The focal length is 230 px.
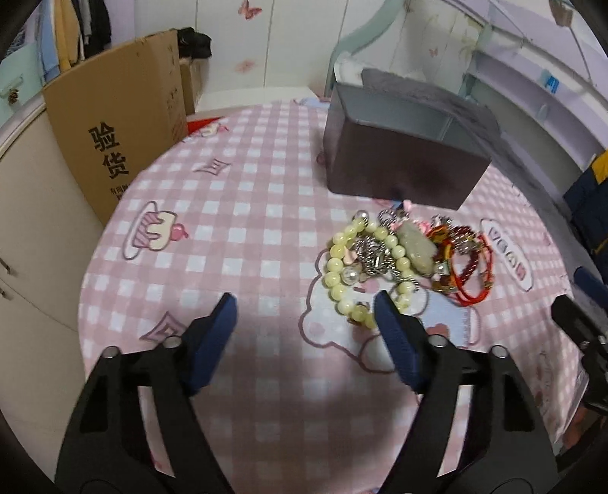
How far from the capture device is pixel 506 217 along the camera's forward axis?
0.701 feet

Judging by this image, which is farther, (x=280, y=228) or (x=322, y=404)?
(x=280, y=228)

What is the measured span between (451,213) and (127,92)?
2.500 ft

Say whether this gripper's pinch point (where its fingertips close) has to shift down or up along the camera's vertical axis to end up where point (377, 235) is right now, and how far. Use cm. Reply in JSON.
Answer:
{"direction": "up", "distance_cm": 3.4}

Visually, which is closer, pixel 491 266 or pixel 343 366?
pixel 343 366

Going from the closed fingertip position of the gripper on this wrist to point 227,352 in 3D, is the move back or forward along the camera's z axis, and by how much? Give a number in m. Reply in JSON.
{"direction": "back", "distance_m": 0.024}

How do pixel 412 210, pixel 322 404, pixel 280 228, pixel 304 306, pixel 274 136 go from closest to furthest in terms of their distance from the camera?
pixel 322 404
pixel 304 306
pixel 280 228
pixel 412 210
pixel 274 136

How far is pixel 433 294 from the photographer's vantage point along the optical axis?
0.467 feet

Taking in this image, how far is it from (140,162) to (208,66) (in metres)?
0.743

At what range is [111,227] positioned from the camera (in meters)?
0.138

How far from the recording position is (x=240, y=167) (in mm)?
193

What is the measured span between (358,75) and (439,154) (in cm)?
121.4

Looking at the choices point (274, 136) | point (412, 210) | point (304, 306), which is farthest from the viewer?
point (274, 136)

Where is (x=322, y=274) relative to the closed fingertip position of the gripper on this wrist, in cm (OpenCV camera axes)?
(1.0, -1.0, 1.3)

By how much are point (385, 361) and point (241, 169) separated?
0.593 ft

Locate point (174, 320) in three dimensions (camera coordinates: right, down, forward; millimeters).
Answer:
(-74, 48, 111)

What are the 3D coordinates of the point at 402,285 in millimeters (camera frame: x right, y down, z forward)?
(62, 32, 139)

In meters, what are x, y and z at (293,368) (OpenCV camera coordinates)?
(-0.006, 0.069, 0.107)

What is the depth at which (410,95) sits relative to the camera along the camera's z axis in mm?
980

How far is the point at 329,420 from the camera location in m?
0.090

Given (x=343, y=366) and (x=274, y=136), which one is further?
(x=274, y=136)

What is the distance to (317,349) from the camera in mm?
114

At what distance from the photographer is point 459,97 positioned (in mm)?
1049

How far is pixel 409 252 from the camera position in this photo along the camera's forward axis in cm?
15.1

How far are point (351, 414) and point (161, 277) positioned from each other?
13.4 cm

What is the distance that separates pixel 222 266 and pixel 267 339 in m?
0.052

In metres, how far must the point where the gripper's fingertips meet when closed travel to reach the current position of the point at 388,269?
0.059
